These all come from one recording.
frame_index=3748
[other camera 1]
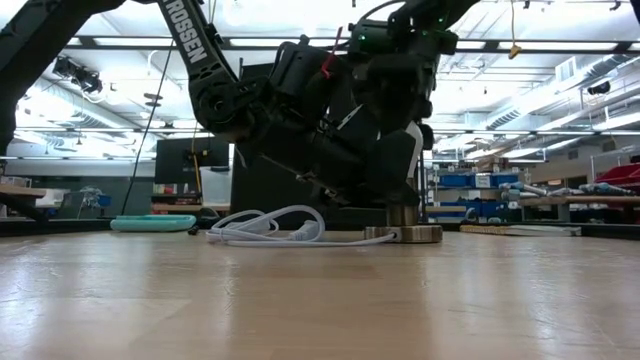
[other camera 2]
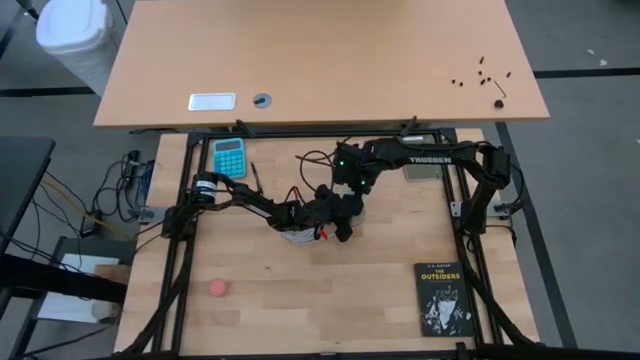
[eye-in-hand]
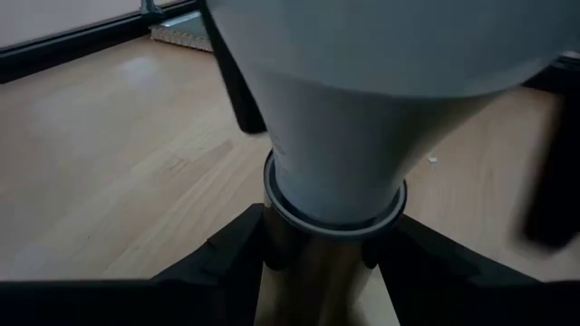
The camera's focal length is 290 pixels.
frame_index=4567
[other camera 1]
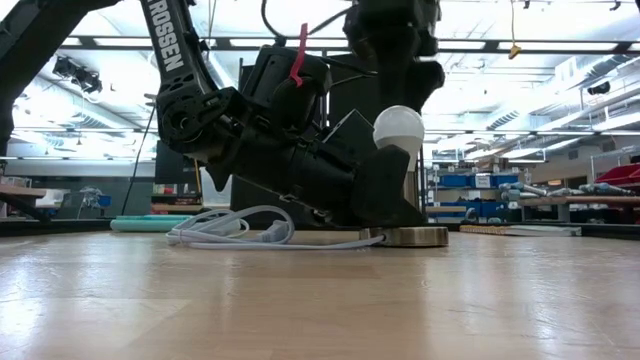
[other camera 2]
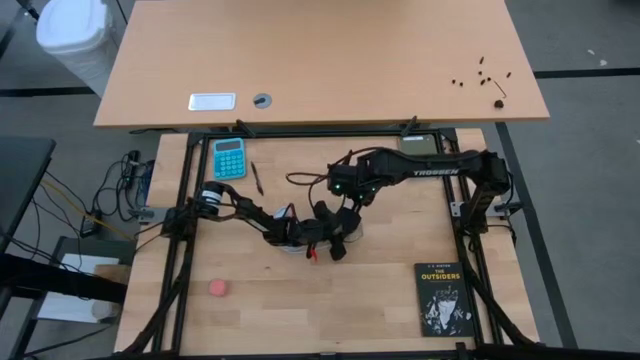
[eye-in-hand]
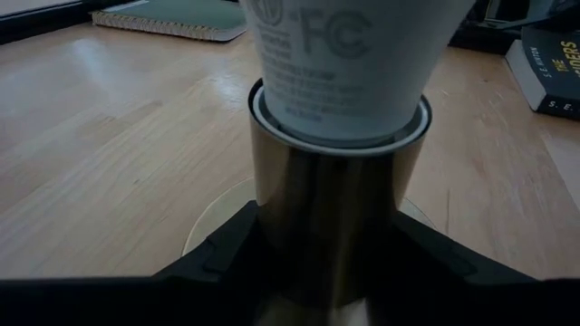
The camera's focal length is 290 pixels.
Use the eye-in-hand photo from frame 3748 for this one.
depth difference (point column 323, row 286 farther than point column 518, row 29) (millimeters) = 53
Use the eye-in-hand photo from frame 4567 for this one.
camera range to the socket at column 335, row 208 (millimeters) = 64
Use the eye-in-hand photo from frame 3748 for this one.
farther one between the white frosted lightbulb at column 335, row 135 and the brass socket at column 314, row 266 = brass socket
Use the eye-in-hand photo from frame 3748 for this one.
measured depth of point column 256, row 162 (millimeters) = 191
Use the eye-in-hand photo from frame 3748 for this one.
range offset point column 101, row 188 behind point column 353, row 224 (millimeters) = 90
